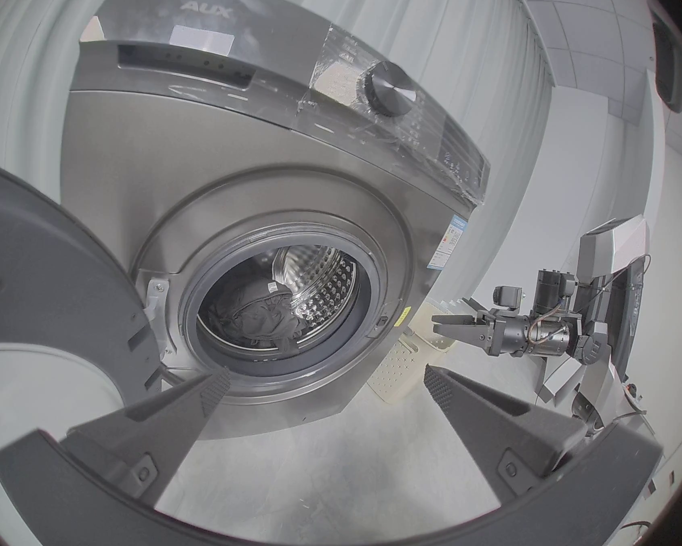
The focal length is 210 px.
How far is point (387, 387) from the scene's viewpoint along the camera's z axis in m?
0.757

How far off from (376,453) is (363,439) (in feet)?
0.215

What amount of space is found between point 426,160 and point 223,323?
19.79 inches

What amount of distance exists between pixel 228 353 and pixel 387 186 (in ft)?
1.280

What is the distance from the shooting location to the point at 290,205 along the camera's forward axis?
8.14 inches

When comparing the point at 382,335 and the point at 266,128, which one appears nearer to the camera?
the point at 266,128

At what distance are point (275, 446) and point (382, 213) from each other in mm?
674

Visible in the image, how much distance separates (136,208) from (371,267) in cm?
29.2

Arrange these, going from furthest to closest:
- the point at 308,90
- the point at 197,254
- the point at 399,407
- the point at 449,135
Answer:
the point at 399,407, the point at 449,135, the point at 197,254, the point at 308,90

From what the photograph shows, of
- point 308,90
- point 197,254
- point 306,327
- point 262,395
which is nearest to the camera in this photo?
point 308,90

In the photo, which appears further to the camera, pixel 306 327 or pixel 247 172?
pixel 306 327

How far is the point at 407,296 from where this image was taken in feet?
1.337

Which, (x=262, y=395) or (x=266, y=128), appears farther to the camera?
(x=262, y=395)

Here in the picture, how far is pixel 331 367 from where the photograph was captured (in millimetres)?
434

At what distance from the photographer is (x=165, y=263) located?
0.565 feet

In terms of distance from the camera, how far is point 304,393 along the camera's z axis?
0.441 m

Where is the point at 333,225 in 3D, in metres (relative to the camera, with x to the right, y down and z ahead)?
(-0.009, -0.057, 0.248)

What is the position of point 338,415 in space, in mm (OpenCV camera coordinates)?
(0, 509, 670)

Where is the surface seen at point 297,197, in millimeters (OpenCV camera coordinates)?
(-44, -78, 205)

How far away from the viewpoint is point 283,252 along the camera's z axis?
21.55 inches

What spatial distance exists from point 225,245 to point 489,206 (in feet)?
6.207

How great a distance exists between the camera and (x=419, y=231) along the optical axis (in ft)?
1.030

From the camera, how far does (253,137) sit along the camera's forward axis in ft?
0.479
